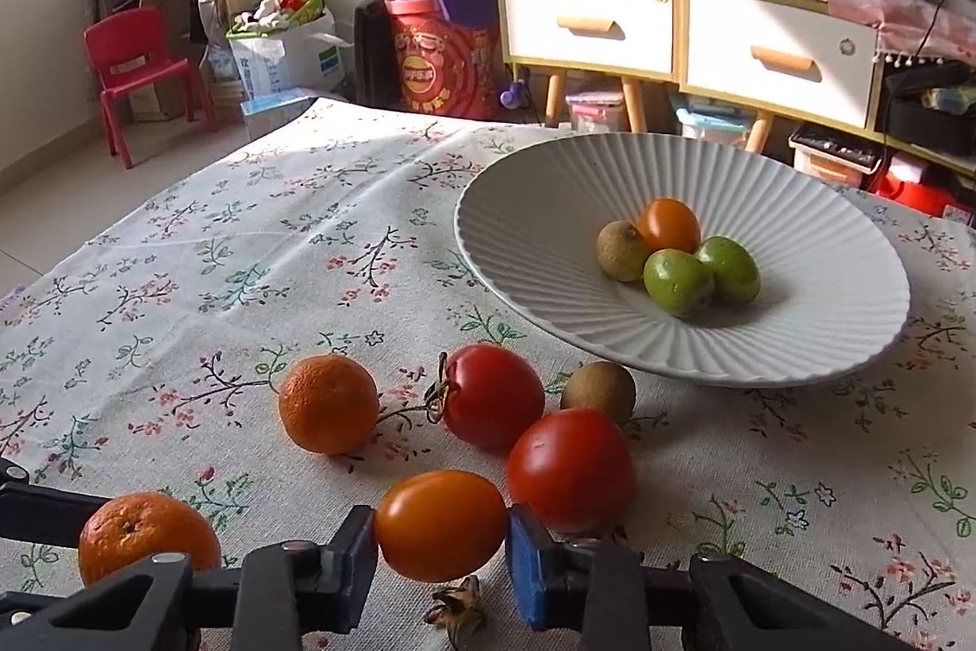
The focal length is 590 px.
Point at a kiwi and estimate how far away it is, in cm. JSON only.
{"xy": [597, 389], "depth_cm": 19.3}
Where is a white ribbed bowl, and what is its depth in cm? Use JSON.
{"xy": [801, 317], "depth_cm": 21.3}
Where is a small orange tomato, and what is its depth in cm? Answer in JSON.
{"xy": [442, 524], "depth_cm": 13.6}
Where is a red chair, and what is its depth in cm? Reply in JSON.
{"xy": [126, 73], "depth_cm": 161.5}
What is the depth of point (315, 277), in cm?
30.5
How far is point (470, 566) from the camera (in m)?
0.140
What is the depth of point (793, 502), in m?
0.168
